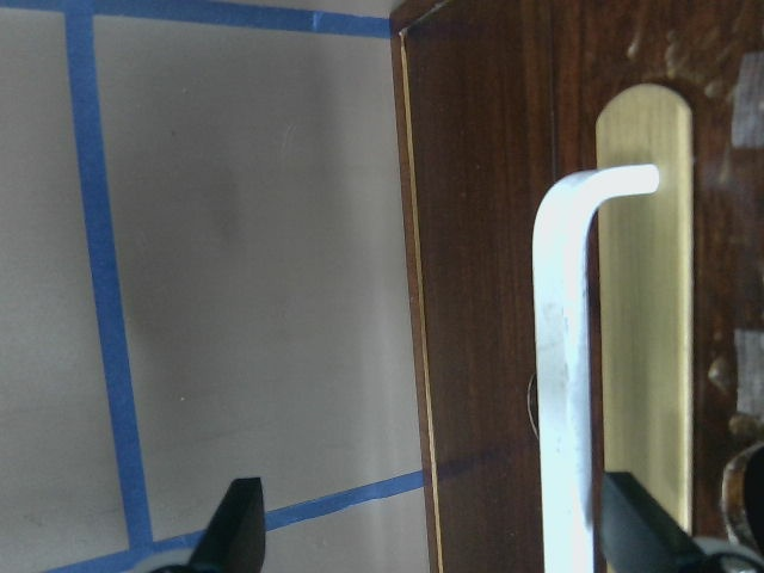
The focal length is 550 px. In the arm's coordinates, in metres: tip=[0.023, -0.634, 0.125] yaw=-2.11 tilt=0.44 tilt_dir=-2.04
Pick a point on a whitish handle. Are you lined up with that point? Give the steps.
Whitish handle: at (564, 359)
Where the gripper would land: (302, 386)
Offset right in the image ~ 0.025 m
Offset up in the image ~ 0.040 m
Image right, in the arm's axes = (cos(yaw), sin(yaw)) = (cos(-2.11), sin(-2.11)) = (-0.513, -0.858)
Image up, in the arm's axes = (-sin(yaw), cos(yaw)) = (0.858, -0.513)
Move = offset right * image right + offset up * image up = 0.025 * (-0.513, -0.858) + 0.040 * (0.858, -0.513) = (0.021, -0.042) m
Goal = tip + move = (0.023, -0.634) + (0.021, -0.042) = (0.044, -0.676) m
Length of the move = sqrt(0.021**2 + (-0.042)**2) = 0.047 m
Lined up (within 0.02 m)? 0.047 >= 0.02, so no
